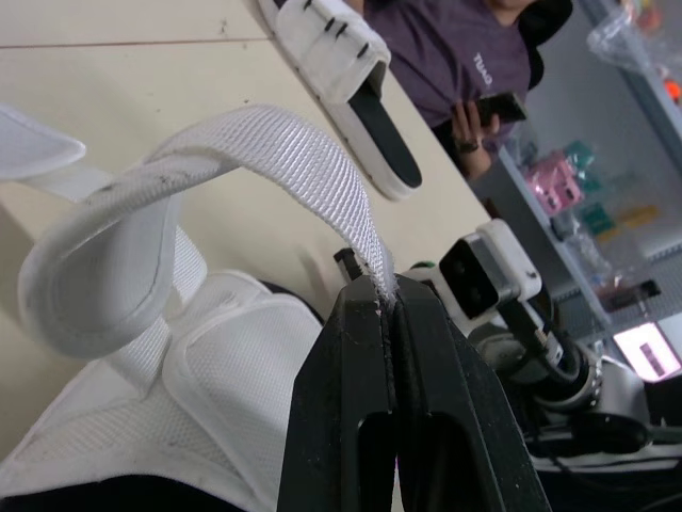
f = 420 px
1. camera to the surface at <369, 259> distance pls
0.077m
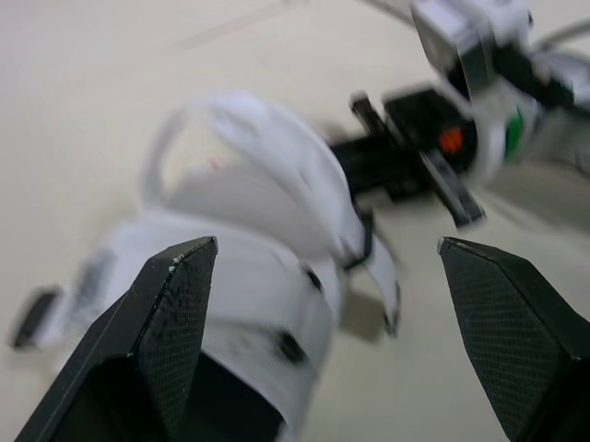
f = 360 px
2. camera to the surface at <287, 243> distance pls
0.141m
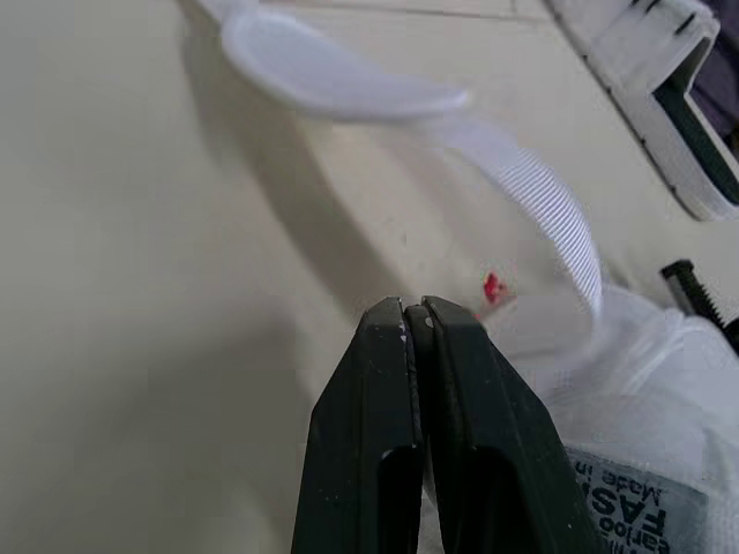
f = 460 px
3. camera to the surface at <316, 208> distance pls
0.148m
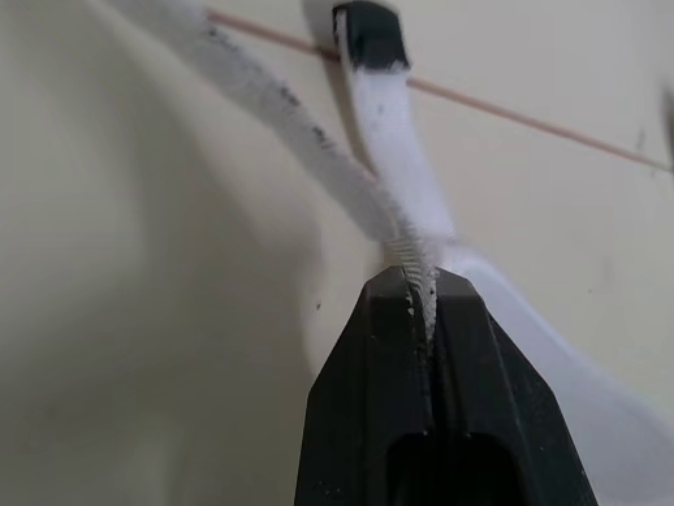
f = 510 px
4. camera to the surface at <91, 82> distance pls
0.097m
